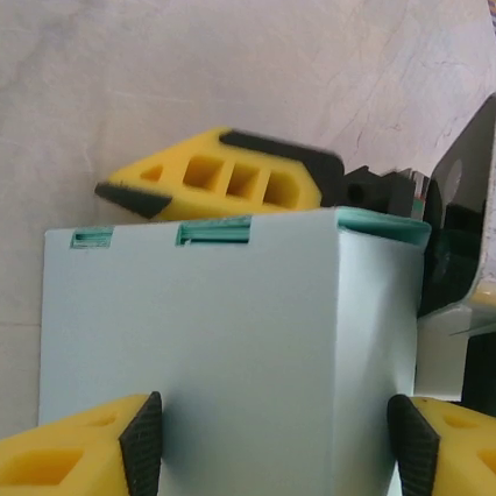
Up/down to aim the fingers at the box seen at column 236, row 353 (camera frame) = up
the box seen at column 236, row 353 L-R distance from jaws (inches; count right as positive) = -0.3
